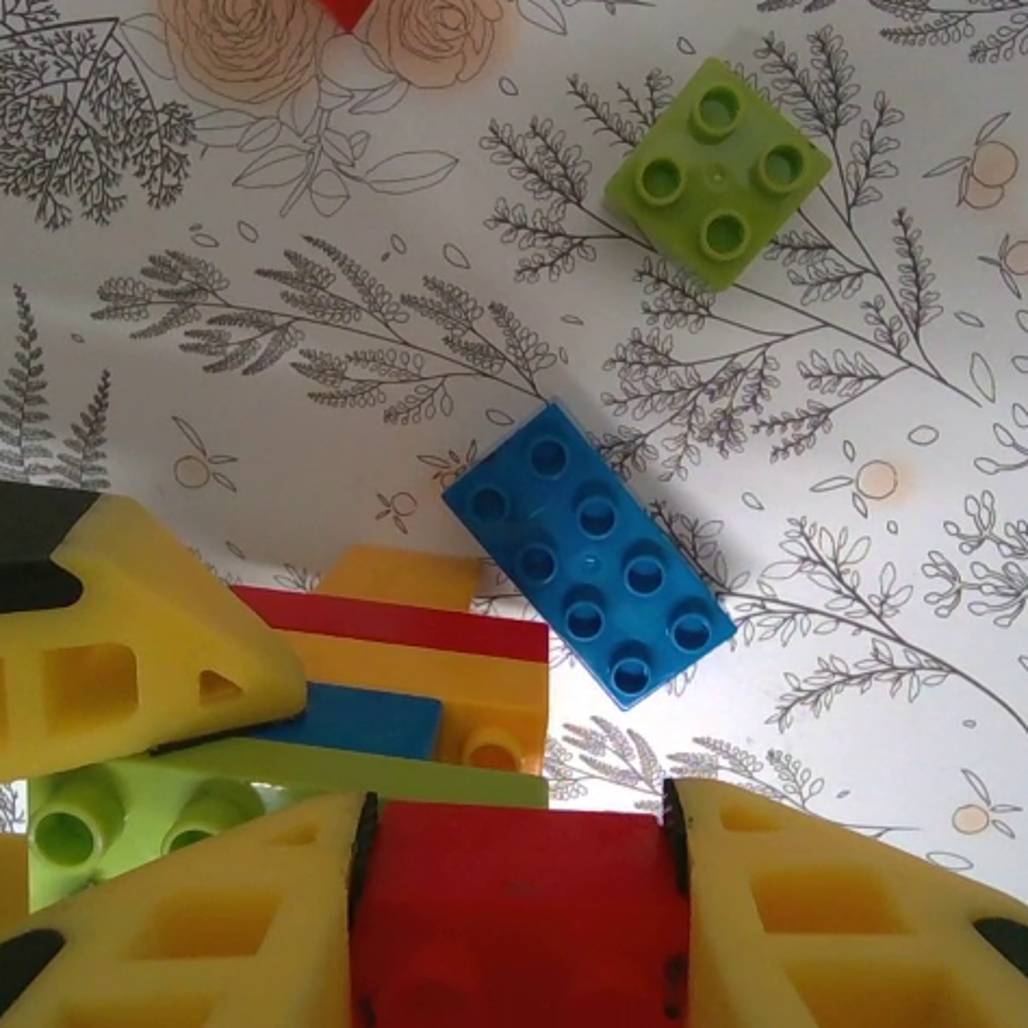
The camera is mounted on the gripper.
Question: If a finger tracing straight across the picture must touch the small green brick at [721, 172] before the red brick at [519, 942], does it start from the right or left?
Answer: right

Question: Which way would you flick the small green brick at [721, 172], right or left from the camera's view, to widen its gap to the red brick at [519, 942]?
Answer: right

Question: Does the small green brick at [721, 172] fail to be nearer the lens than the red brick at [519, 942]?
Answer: yes

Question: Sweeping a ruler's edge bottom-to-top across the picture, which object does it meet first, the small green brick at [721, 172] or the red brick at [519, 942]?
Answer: the red brick

